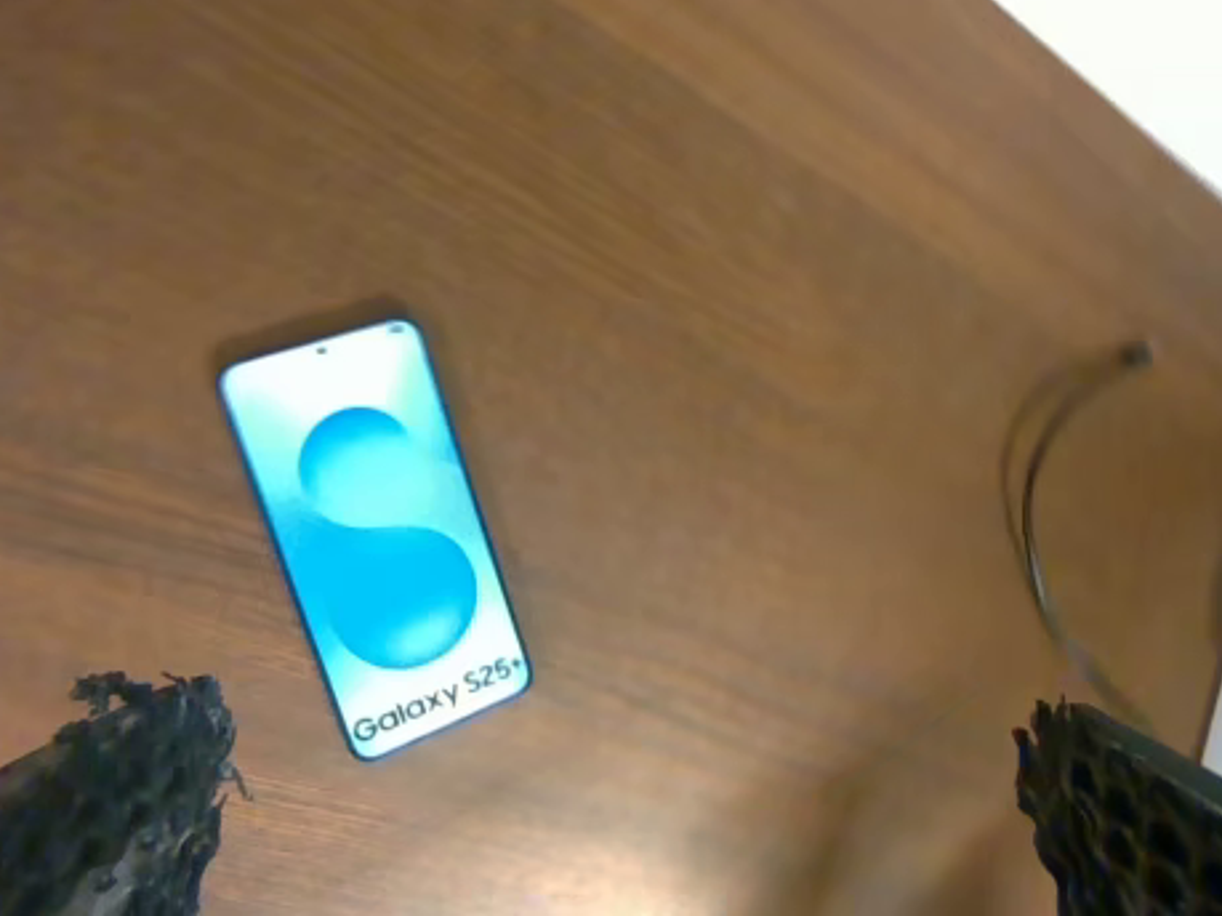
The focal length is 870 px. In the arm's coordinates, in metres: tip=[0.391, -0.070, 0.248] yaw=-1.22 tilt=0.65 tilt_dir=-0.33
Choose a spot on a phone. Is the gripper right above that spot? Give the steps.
Phone: pixel (336, 408)
Spot straight below the gripper: (348, 545)
Gap right in the picture ≈ -0.006 m
Gap up in the picture ≈ 0.051 m
Picture right, in the arm's axes = (cos(yaw), sin(yaw)) = (cos(-1.22), sin(-1.22)) = (0.344, -0.939)
Picture up, in the arm's axes = (-sin(yaw), cos(yaw)) = (0.939, 0.344)
Move = gap right × picture right + gap up × picture up = -0.006 × (0.344, -0.939) + 0.051 × (0.939, 0.344) = (0.046, 0.023) m
Target = tip + move = (0.391, -0.070) + (0.046, 0.023) = (0.437, -0.047) m
Length of the move = √(0.046² + 0.023²) = 0.051 m
Lined up (within 0.02 m)? 0.051 ≥ 0.02, so no
